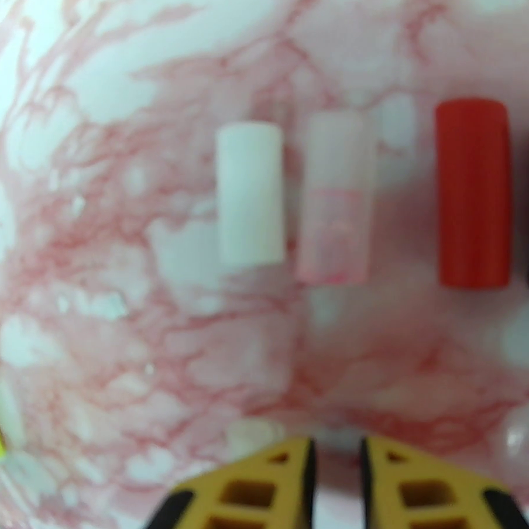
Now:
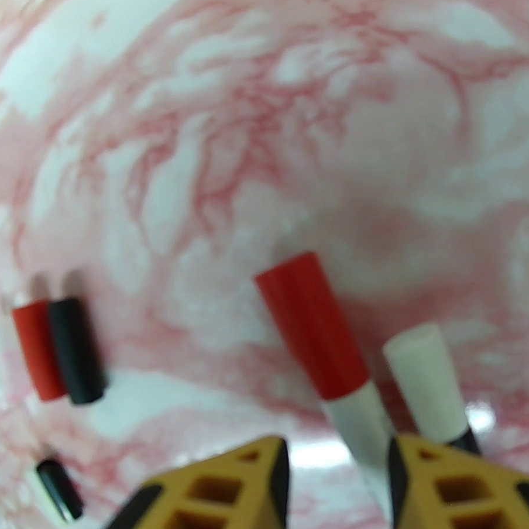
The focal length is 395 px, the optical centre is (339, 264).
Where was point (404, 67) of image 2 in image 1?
out of view
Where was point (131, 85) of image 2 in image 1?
out of view
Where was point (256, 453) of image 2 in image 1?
on the gripper
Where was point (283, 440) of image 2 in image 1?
on the gripper
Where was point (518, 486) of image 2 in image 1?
on the gripper
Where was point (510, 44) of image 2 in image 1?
out of view
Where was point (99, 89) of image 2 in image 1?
out of view
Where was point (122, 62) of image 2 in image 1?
out of view
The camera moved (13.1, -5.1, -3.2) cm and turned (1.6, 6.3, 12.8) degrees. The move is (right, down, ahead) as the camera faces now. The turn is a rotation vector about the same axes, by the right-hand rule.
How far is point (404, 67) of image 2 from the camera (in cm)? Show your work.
Same point in image 1: out of view, so can't triangulate
Estimated depth ≈ 10.2 cm
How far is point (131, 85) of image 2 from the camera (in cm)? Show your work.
Same point in image 1: out of view, so can't triangulate
Estimated depth ≈ 10.8 cm
